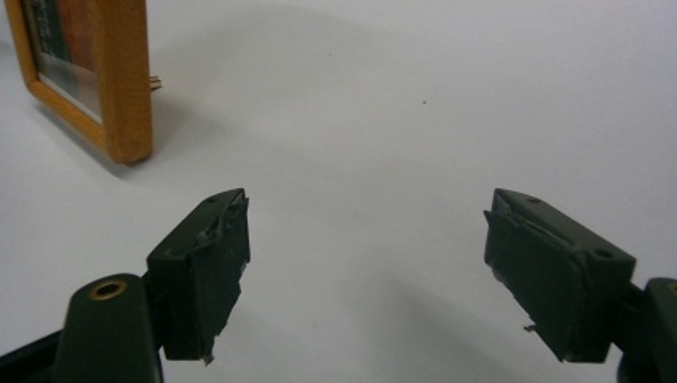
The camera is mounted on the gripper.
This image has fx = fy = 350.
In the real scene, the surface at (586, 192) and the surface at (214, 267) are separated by 17cm, point to point.
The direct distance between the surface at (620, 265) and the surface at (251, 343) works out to 12cm.
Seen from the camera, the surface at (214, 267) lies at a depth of 7cm.
